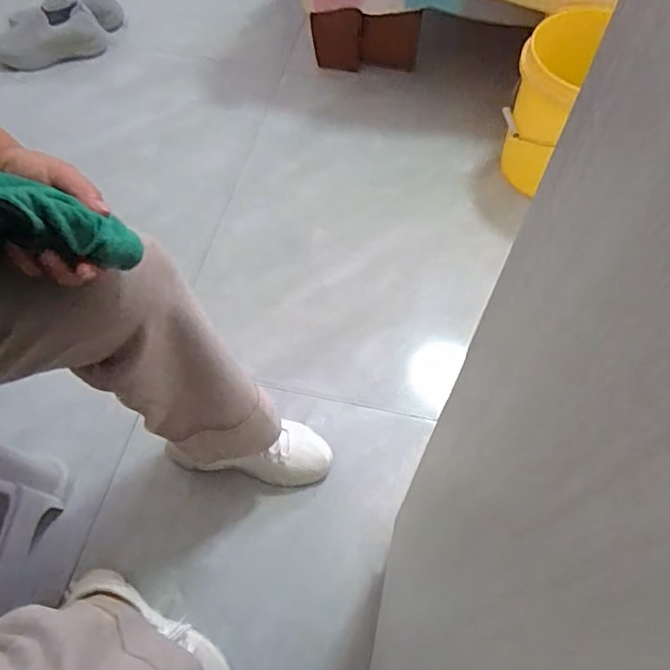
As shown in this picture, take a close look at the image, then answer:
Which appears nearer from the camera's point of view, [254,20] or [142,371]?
[142,371]

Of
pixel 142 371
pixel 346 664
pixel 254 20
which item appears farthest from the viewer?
pixel 254 20

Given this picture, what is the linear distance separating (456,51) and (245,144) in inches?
18.04

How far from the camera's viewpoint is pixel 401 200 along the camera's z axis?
1117 mm

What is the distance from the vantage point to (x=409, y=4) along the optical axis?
3.551 feet

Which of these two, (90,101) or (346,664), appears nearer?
(346,664)

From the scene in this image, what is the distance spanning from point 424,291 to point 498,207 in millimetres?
236

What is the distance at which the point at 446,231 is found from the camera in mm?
1092

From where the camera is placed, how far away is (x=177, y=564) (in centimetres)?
78.2

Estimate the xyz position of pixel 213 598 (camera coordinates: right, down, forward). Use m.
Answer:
(-0.162, 0.352, 0.771)

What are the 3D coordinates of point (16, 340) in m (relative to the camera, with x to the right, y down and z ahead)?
(-0.271, 0.005, 0.495)

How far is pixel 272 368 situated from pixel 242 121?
1.867 ft

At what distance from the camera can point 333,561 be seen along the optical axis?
0.793 m

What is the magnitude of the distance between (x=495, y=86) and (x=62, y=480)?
41.62 inches

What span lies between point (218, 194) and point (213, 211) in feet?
0.135

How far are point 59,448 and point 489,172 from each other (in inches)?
35.74

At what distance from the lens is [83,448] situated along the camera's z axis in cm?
88.6

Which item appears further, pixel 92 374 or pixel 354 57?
pixel 354 57

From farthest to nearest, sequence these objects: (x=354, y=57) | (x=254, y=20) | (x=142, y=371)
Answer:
1. (x=254, y=20)
2. (x=354, y=57)
3. (x=142, y=371)

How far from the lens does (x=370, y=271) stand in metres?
1.045

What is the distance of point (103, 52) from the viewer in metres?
1.283

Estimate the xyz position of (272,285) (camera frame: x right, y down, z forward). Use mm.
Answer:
(-109, -86, 1007)

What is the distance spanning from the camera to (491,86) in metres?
1.158
